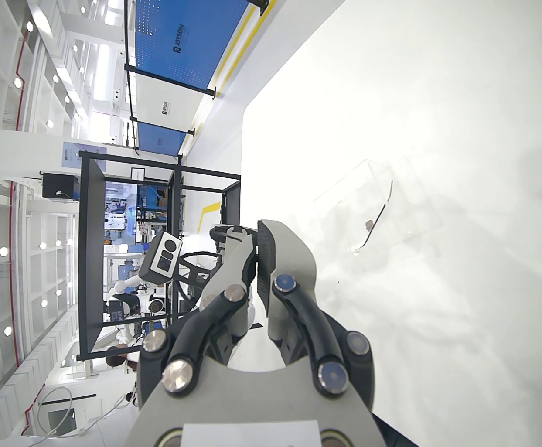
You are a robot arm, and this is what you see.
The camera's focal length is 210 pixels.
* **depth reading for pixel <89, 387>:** 10.9 feet
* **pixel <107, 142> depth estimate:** 14.7 feet
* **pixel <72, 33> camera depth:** 11.1 feet
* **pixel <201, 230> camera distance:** 11.6 feet
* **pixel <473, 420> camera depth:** 0.5 feet
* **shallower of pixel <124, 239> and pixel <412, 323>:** pixel <412, 323>
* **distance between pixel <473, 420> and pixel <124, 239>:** 17.1 feet
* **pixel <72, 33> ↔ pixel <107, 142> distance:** 6.9 feet
